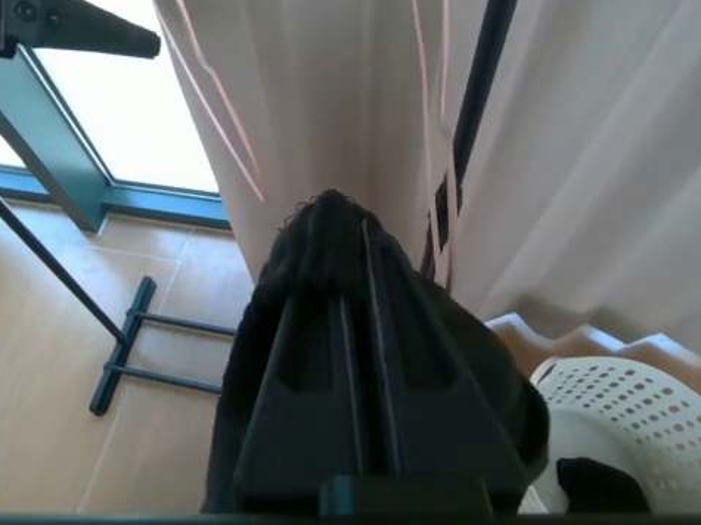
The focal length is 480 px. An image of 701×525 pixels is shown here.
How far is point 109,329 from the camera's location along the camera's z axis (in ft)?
3.867

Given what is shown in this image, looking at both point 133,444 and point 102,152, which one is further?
point 102,152

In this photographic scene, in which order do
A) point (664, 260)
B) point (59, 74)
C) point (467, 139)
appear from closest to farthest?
point (467, 139), point (664, 260), point (59, 74)

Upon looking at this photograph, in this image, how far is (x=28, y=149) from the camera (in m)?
1.139

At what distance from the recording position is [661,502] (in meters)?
1.073

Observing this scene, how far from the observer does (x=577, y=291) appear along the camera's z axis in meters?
1.084

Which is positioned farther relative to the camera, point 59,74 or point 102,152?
point 102,152

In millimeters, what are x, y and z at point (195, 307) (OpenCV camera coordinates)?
(-446, 126, 1323)

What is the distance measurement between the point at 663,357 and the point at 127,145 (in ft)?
5.150

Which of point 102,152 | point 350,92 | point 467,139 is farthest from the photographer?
point 102,152

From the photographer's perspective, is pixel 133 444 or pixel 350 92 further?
pixel 133 444

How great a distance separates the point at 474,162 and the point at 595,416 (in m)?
0.718

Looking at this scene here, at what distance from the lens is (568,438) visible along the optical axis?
47.34 inches

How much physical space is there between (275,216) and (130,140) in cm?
57.0

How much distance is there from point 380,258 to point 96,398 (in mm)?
1291

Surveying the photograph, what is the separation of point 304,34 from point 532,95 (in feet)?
1.115

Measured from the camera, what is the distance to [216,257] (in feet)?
4.632

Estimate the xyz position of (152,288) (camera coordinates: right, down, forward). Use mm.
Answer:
(-580, 74, 1341)

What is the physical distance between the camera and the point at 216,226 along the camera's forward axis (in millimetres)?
1442

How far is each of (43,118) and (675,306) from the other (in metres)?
1.587

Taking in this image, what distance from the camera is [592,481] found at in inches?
44.23

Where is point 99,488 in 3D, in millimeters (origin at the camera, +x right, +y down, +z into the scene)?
(-601, 542, 1085)

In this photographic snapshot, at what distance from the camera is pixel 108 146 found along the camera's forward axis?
1.339m
